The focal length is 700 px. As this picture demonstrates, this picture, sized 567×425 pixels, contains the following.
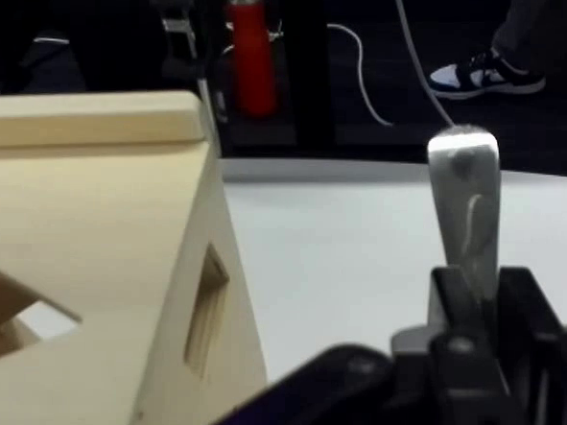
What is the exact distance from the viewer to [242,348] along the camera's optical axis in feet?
0.807

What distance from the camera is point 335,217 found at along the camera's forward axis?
361 mm

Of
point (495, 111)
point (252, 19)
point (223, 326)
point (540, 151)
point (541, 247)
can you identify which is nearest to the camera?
point (223, 326)

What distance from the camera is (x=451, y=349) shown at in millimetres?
123

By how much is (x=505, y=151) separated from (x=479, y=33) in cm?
55.1

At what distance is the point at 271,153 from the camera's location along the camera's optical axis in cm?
159.1

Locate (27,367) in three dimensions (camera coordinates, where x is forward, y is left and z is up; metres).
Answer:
(0.152, 0.053, -0.033)

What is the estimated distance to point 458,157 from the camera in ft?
0.610

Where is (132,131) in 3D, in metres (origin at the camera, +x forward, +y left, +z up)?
(0.203, 0.041, 0.022)

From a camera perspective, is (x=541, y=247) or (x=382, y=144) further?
(x=382, y=144)

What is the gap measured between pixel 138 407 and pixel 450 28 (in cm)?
200.9

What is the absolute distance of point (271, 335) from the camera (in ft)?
1.025

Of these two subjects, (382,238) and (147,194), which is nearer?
(147,194)

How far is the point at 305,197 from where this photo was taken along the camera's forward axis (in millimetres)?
375

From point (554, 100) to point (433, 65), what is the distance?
342 millimetres

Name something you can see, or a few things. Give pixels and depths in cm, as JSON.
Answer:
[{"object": "spoon", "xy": [465, 178], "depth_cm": 18.4}]

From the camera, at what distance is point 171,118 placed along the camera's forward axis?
0.652 feet

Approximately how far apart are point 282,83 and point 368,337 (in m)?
1.463
